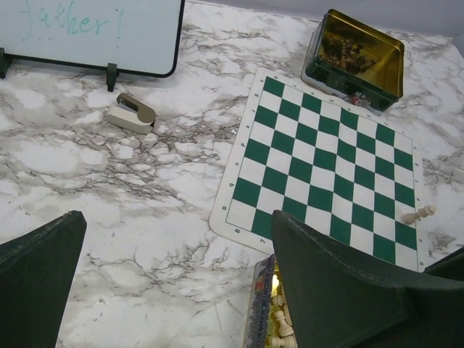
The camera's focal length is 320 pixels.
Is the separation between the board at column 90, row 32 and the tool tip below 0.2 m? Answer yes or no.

No.

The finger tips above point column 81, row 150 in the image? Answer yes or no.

No.

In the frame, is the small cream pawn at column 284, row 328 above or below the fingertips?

Below.

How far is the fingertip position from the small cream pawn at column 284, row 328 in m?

0.284 m.

